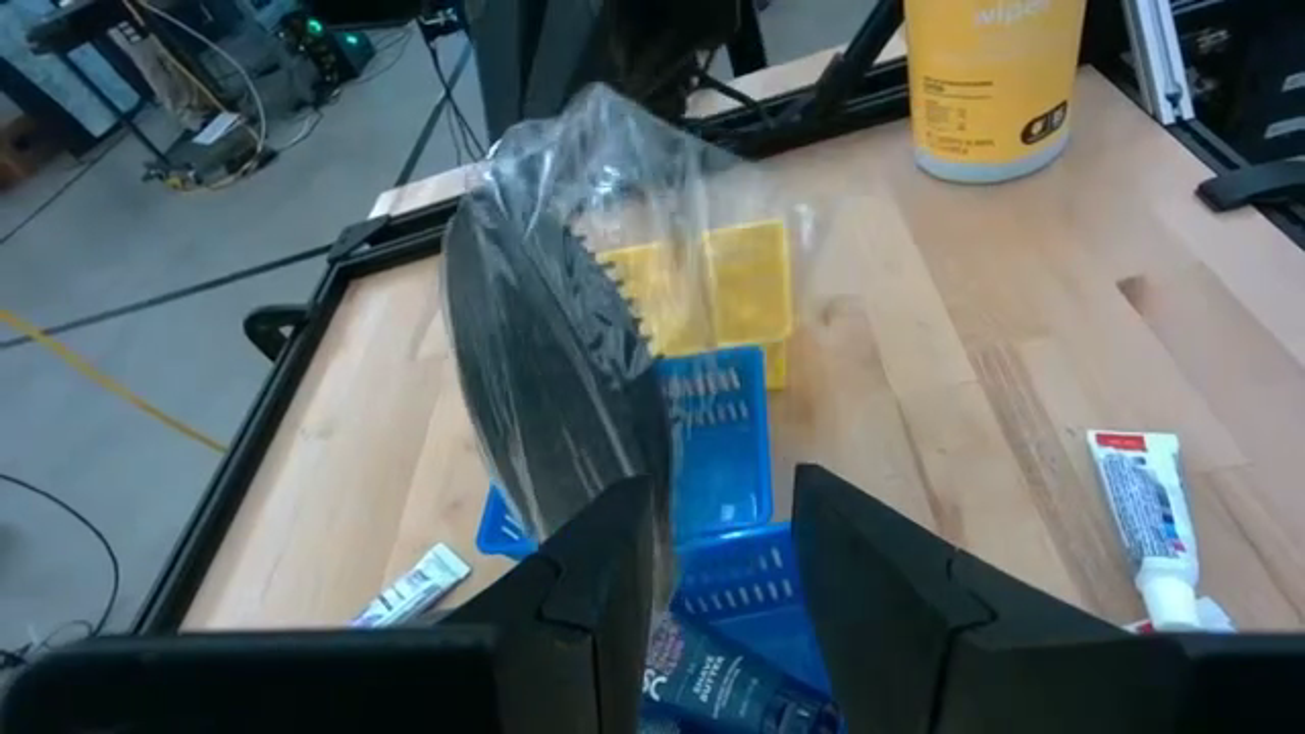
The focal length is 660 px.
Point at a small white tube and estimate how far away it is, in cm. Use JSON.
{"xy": [1138, 469], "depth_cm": 30.0}
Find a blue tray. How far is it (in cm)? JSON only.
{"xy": [718, 425], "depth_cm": 40.5}
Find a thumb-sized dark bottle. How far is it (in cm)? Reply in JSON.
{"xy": [714, 684], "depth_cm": 26.0}
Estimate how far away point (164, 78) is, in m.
4.08
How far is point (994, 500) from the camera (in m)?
0.33
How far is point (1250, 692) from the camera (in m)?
0.04
